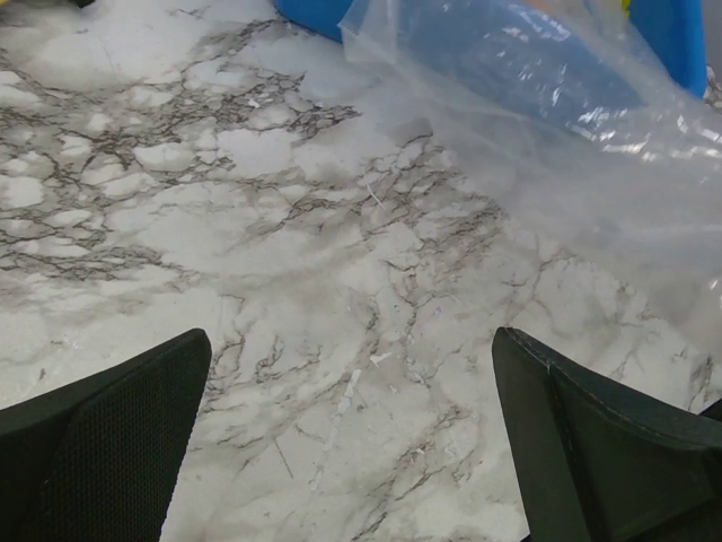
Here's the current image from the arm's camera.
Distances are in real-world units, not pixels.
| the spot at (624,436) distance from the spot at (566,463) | 2.6 centimetres |
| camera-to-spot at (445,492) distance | 36.6 centimetres |
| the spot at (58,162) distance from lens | 32.8 centimetres |
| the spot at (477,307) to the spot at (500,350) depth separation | 27.0 centimetres |
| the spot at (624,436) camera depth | 7.4 centimetres |
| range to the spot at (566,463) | 9.7 centimetres |
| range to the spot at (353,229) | 39.5 centimetres |
